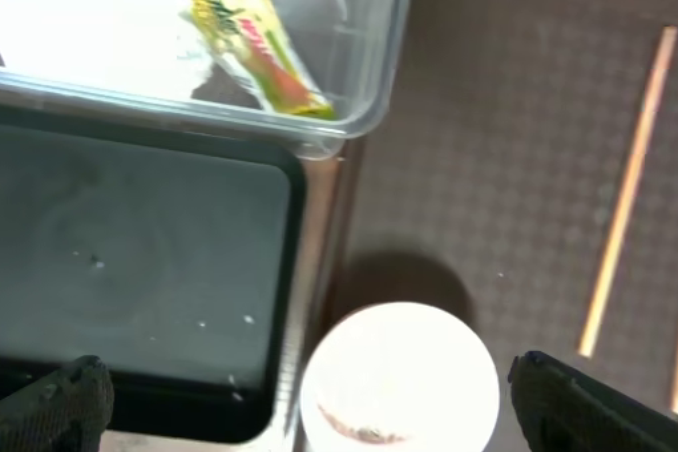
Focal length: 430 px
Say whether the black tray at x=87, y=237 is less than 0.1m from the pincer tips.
No.
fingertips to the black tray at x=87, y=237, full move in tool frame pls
Left 0.149m, down 0.064m and forward 0.188m.
